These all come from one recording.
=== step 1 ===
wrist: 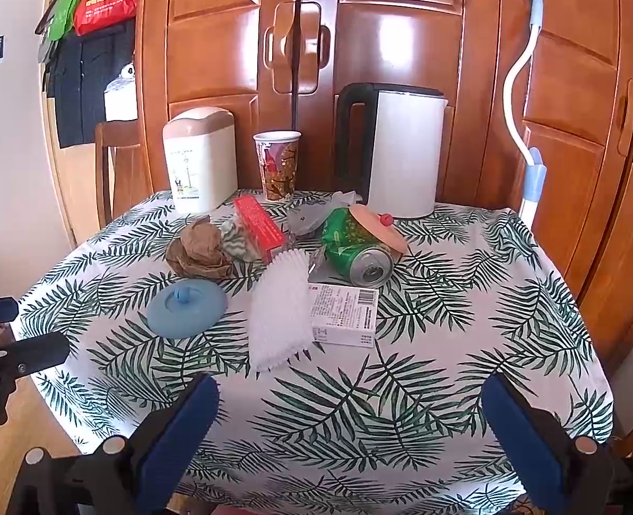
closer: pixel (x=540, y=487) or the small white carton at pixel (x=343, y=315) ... pixel (x=540, y=487)
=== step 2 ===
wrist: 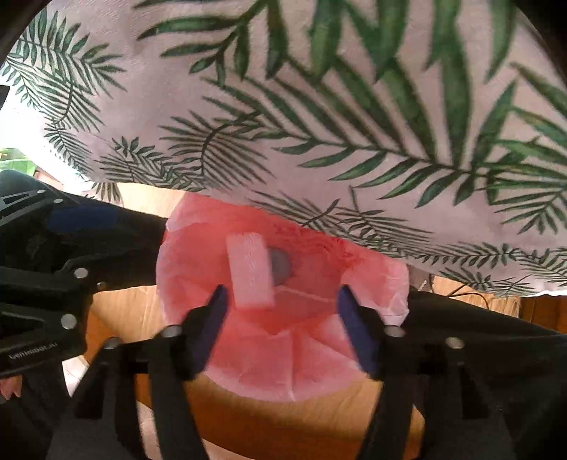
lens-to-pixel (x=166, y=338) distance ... 7.7 cm
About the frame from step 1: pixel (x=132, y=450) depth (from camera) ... 6.6 cm
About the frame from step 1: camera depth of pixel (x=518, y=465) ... 7.0 cm
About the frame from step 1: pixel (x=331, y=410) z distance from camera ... 24.3 cm
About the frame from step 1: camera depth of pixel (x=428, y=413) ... 23.1 cm
